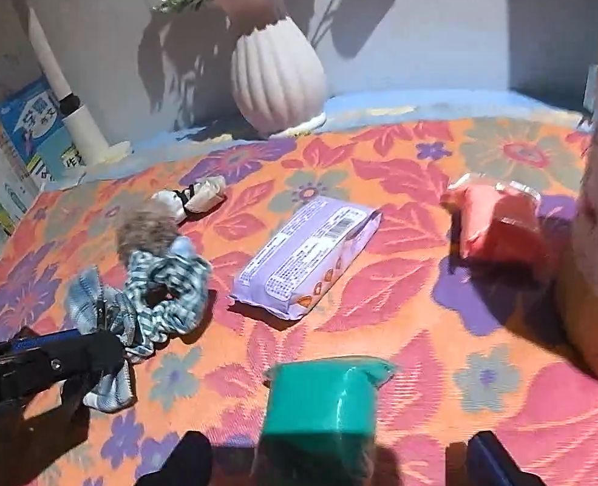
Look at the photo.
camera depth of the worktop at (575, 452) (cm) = 9
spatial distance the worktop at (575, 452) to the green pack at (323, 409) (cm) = 9
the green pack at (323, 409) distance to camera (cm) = 11
